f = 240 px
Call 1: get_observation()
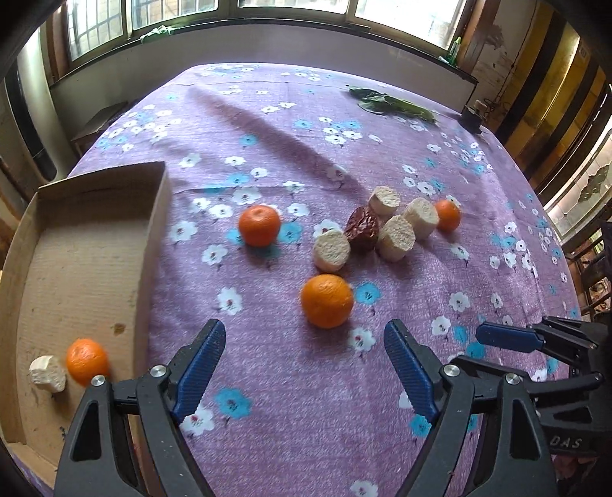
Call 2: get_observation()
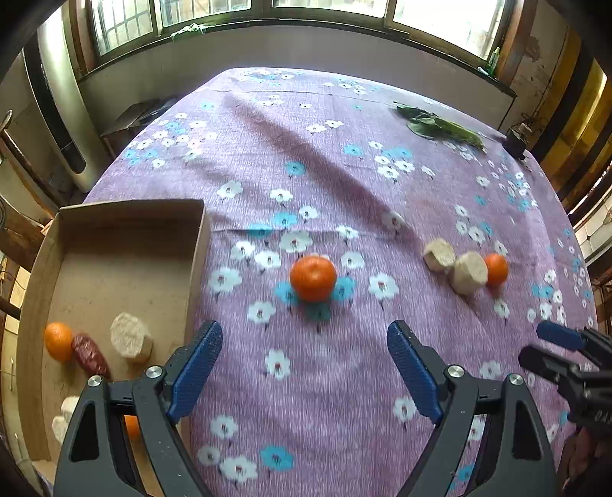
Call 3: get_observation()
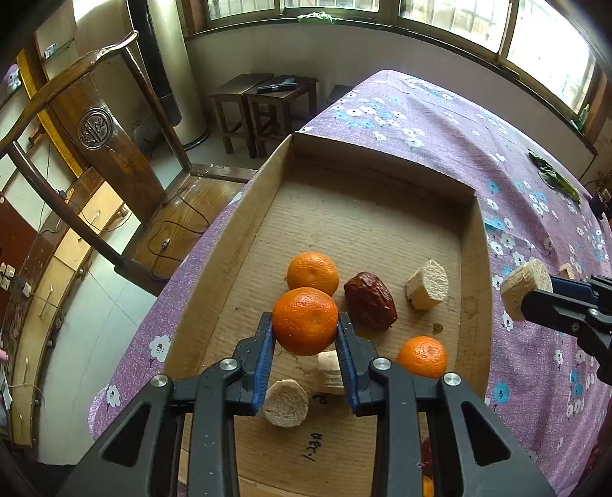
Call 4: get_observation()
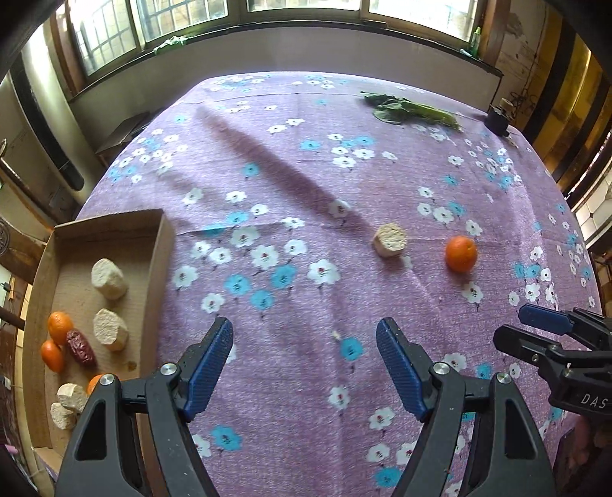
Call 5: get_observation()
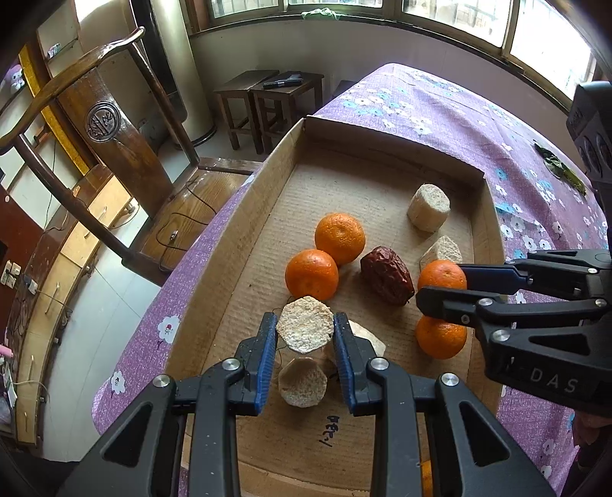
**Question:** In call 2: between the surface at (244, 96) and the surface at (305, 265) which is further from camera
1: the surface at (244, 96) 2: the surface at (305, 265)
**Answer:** 1

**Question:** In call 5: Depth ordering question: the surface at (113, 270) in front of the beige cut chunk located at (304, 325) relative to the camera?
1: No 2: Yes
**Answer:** 1

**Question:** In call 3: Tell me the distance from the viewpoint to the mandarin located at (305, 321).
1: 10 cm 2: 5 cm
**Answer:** 1

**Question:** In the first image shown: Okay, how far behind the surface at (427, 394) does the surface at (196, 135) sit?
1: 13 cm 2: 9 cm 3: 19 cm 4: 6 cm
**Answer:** 3

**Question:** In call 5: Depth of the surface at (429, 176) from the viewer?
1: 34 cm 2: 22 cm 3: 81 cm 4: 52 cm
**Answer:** 2

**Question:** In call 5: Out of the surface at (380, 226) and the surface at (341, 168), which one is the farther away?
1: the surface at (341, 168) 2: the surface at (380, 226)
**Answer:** 1

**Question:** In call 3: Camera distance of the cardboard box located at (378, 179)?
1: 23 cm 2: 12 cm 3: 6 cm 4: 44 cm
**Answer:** 1

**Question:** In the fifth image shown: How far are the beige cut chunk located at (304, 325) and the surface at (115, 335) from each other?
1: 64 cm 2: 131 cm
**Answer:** 2

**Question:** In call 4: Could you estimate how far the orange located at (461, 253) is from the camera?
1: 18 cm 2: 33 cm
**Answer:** 1

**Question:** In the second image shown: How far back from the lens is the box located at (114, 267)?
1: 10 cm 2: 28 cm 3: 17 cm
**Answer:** 3

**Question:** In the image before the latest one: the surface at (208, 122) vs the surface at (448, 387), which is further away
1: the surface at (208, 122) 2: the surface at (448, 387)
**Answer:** 1

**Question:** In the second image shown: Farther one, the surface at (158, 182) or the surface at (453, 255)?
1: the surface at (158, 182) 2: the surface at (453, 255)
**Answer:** 1

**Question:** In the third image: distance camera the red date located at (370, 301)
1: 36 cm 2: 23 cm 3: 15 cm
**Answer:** 3

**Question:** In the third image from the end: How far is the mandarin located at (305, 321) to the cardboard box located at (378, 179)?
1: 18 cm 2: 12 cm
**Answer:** 1

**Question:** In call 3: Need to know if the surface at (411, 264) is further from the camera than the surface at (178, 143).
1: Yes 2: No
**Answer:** 2

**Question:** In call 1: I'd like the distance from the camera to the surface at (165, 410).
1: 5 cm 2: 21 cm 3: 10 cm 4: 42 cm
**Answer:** 1

